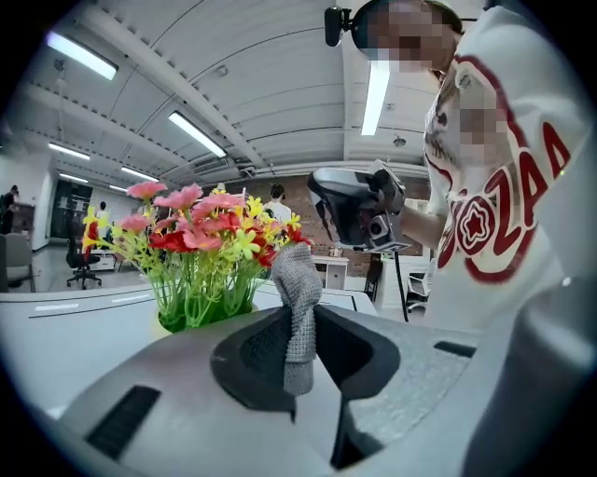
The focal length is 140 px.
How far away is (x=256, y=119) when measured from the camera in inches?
76.39

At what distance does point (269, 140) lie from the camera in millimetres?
2481

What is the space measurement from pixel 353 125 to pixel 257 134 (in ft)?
5.759

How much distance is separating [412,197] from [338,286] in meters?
2.531

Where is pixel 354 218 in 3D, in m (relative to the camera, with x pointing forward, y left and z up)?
(0.214, -0.085, 0.028)

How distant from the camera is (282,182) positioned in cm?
330.1

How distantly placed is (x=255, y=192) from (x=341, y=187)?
3.682 m

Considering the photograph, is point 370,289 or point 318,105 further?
point 370,289

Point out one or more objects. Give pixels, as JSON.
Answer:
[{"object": "grey cloth", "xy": [298, 308]}]

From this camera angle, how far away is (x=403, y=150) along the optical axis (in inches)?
88.88

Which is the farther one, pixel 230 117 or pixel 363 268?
pixel 363 268

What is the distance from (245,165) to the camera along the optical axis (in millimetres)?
3101

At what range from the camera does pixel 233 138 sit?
215.8cm

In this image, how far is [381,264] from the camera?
2.307 meters

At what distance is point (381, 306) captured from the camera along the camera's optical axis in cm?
208.3

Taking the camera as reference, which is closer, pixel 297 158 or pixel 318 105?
pixel 318 105

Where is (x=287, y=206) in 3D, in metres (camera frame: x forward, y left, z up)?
(3.223, 0.298, 0.692)

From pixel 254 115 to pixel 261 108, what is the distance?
0.705 feet
